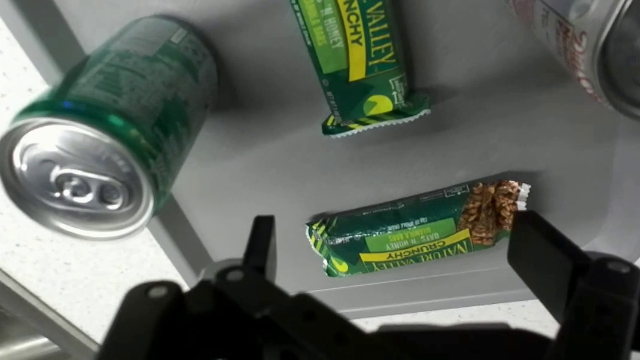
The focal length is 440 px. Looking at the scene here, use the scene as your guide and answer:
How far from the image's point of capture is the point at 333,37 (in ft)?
0.644

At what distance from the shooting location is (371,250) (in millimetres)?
270

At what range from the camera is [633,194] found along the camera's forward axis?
9.99 inches

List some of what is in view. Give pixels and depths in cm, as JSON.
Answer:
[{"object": "grey tray", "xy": [259, 162], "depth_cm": 26.8}]

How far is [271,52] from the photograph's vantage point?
0.225 metres

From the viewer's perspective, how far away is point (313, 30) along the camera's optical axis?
0.195 metres

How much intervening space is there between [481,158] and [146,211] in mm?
186

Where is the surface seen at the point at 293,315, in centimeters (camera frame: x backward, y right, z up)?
(-9.0, -0.6, -2.8)

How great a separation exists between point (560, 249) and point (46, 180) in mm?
167

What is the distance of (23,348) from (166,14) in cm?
66.8

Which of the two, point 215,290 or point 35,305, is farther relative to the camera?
point 35,305

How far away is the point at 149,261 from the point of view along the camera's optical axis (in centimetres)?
33.5

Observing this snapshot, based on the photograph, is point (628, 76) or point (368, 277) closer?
point (628, 76)

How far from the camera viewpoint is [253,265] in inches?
4.77

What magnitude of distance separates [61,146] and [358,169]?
16.5 centimetres

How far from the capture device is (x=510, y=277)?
30.5cm

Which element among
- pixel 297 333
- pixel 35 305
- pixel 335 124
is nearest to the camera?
pixel 297 333

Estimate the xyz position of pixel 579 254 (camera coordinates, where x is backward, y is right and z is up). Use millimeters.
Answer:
(-124, 73, -21)
